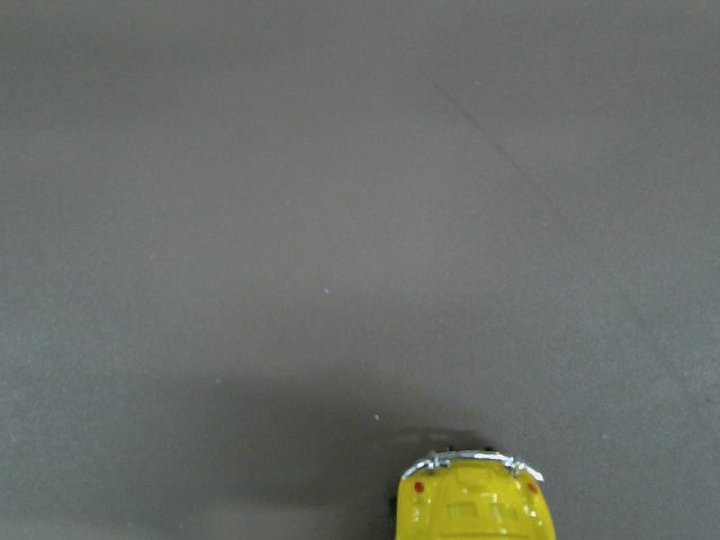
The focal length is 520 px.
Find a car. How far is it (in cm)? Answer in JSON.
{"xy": [464, 494], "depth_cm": 15.4}
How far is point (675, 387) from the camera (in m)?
0.174
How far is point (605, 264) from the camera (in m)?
0.173
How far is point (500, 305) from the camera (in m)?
0.172
